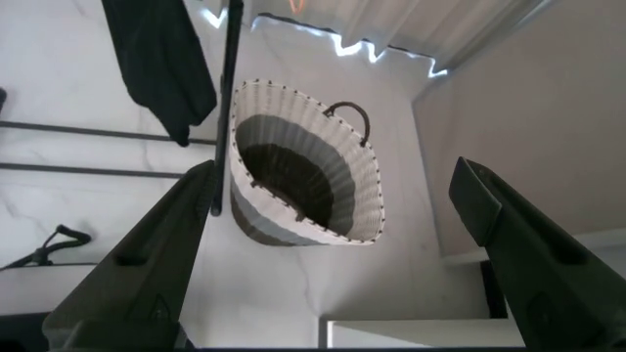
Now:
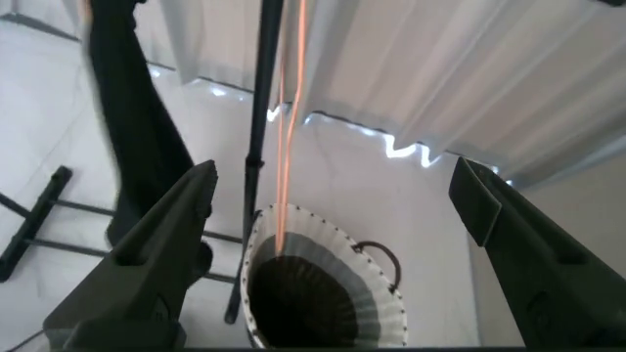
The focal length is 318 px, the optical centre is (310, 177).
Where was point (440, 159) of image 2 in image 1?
[385, 54]
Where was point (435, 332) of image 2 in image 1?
[395, 200]
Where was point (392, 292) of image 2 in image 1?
[363, 146]
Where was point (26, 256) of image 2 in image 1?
out of view
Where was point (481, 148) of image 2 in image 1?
[420, 40]
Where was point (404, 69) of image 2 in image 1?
out of view
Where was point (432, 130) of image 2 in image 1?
[375, 24]
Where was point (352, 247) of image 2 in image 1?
[324, 113]
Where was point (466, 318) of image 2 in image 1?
[418, 186]
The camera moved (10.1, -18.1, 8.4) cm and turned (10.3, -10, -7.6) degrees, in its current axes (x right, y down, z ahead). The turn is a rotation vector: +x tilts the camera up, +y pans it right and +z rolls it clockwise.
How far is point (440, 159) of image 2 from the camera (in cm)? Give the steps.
Match in image 1: (385, 54)
Lens distortion: small
With the camera's turn undone = (385, 54) rotated by (-10.3, 10, 7.6) degrees = (454, 125)
Parallax in y = 125 - 159 = -34 px
Pixels from centre = 125 - 177 = -52 px
Depth = (focal length * move down - pixels from centre * move ahead) / parallax = (318 * (-18.1) - (-52) * 8.4) / (-34) = (-5755.8 - (-436.8)) / (-34) = -5319 / (-34) = 156.4 cm
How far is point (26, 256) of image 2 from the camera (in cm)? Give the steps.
Match in image 1: out of view, so can't triangulate
Depth ≈ 101.8 cm
